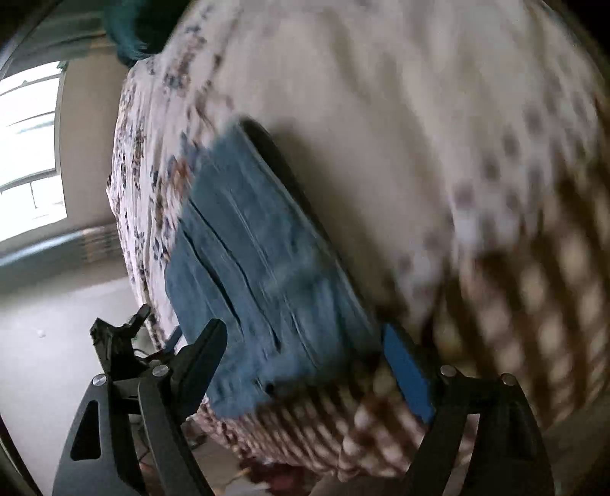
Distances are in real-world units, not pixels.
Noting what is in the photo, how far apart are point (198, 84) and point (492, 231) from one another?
404 millimetres

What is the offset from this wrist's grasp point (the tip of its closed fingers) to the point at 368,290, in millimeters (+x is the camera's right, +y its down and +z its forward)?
(44, -15, 28)

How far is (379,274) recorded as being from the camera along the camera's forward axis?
0.150 metres

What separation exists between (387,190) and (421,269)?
53mm

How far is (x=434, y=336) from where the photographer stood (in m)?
0.129

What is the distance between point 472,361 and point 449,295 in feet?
0.162

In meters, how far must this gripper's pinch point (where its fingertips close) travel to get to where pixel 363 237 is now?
0.068

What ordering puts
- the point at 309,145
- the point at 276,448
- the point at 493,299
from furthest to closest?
the point at 276,448 → the point at 309,145 → the point at 493,299

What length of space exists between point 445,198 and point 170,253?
472 mm

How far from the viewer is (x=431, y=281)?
0.127 m

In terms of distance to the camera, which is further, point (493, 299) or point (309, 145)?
point (309, 145)

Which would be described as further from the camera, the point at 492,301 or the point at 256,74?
the point at 256,74

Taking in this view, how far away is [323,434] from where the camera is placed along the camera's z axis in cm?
20.9

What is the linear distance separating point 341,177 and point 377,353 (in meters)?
0.125

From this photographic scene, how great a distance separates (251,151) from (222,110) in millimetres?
121

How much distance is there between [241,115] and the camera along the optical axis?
0.207 meters

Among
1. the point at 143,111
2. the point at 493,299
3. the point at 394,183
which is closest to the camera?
the point at 493,299

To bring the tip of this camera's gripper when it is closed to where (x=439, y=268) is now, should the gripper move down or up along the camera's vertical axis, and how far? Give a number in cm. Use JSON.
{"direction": "up", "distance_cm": 3.1}

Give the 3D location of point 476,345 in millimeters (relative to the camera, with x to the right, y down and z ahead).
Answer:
(107, 54, 109)

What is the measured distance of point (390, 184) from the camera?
0.133 meters

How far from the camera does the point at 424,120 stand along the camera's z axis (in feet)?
0.351

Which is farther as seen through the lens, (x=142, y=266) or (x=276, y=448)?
(x=142, y=266)

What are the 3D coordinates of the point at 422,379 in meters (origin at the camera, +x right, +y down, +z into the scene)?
(0.043, 0.044, 0.069)

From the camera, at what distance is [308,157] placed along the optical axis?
16.8 cm

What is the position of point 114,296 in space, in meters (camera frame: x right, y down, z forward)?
(-1.880, 0.376, 1.766)

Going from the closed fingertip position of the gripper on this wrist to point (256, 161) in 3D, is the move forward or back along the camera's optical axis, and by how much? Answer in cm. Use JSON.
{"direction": "forward", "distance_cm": 3.8}

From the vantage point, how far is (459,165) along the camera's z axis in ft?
0.333
